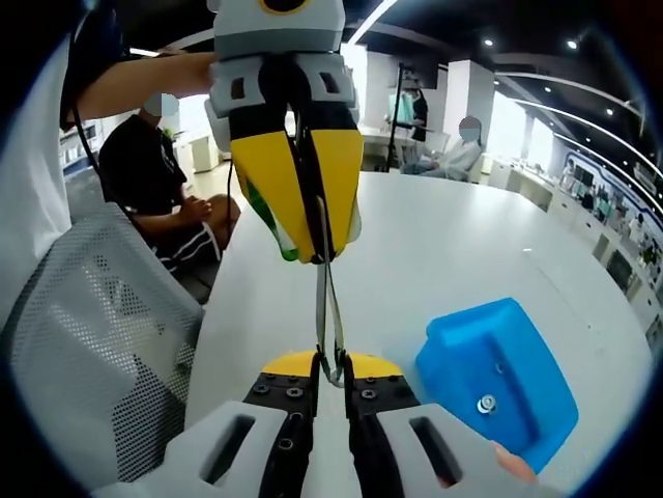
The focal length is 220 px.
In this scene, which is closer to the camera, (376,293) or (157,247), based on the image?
(376,293)

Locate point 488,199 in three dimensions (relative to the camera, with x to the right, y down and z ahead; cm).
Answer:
(52.1, -18.3, 58.9)

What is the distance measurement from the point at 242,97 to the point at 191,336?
0.228 m

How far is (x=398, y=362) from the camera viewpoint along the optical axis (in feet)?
0.584

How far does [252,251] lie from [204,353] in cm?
16.6

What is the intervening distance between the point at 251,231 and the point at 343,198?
30.6cm

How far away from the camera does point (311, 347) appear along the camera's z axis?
189mm

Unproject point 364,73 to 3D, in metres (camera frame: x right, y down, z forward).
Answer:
(0.536, -3.208, 2.887)

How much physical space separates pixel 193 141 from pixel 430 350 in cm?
402.5

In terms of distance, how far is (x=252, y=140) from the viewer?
0.217 ft

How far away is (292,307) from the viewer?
0.742 feet

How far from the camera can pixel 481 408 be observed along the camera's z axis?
124 millimetres

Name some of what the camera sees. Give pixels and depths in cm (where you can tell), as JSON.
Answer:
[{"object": "mesh chair", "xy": [94, 343]}, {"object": "washer", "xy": [486, 403], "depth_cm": 12.6}, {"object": "container", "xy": [466, 348], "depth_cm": 18.1}]

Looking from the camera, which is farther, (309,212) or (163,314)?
(163,314)

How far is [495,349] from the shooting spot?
0.572 feet

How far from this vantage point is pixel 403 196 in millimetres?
510

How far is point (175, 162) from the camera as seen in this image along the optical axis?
67.9cm

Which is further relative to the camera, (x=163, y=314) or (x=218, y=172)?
(x=218, y=172)
